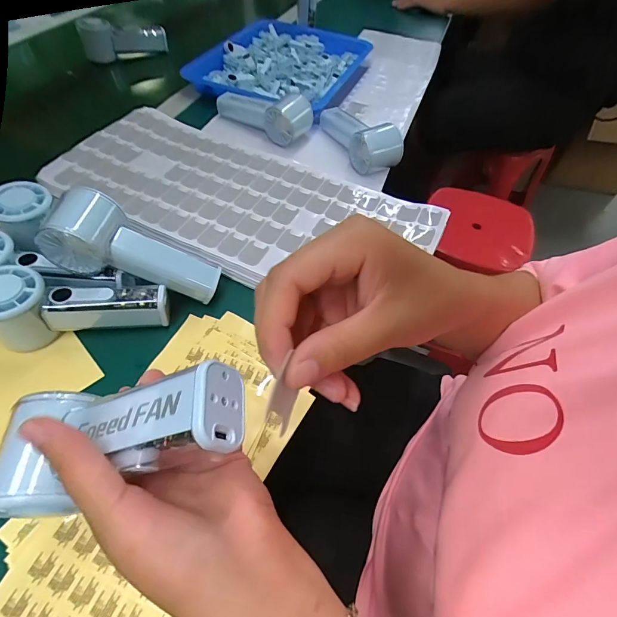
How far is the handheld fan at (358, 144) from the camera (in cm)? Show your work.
Edge pixels: (319, 125), (403, 150)
Actual size ≈ 13.1 cm
Size in the image = √((403 - 319)² + (150 - 125)²) = 88 px
Focal length ≈ 360 px
Depth = focal length × actual size / size in the image = 360 × 13.1 / 88 = 53.6 cm
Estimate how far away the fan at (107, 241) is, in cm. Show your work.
Edge pixels: (48, 214), (213, 295)
Actual size ≈ 17.6 cm
Size in the image = √((213 - 48)² + (295 - 214)²) = 184 px
Depth = focal length × actual size / size in the image = 360 × 17.6 / 184 = 34.4 cm
